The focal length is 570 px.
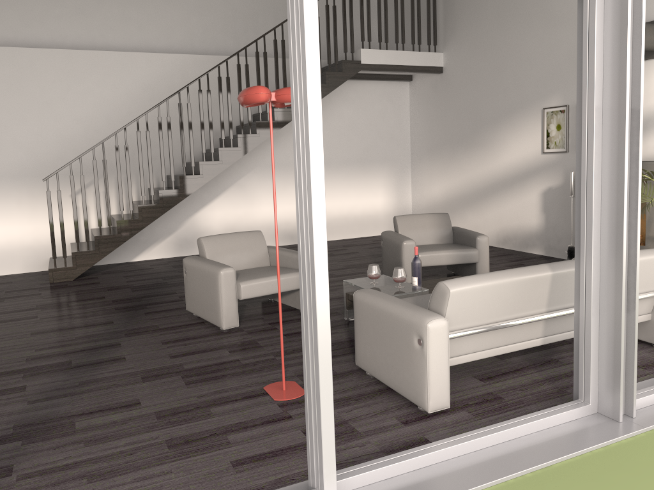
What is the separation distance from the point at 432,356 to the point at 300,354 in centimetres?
135

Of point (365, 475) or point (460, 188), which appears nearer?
point (365, 475)

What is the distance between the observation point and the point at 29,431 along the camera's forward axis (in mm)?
3018

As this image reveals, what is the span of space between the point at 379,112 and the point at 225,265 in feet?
19.4

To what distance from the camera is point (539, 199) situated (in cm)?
748

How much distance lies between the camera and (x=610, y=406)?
2861 millimetres

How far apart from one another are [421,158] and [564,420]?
24.1 feet

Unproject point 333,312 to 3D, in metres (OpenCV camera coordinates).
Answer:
(0.05, 0.81, 5.13)

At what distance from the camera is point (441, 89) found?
30.1ft

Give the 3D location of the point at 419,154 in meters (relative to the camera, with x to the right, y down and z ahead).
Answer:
(1.62, -1.20, 9.91)

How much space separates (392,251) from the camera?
6.04 meters

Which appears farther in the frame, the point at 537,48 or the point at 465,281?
the point at 537,48

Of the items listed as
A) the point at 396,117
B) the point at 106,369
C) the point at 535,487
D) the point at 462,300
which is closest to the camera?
the point at 535,487

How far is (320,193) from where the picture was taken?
2.08 metres

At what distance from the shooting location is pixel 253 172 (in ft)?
29.3

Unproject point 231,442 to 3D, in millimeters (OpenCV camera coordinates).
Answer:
(-475, 1093, 2817)

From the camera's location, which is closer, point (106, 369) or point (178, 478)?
point (178, 478)

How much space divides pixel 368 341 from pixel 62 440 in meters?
1.76

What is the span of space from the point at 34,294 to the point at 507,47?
6.75 m

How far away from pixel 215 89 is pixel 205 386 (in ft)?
19.6

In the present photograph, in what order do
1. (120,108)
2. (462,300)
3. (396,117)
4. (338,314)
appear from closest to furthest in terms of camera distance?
(462,300)
(338,314)
(120,108)
(396,117)

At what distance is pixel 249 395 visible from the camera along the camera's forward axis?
337cm

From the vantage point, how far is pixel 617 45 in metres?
2.66
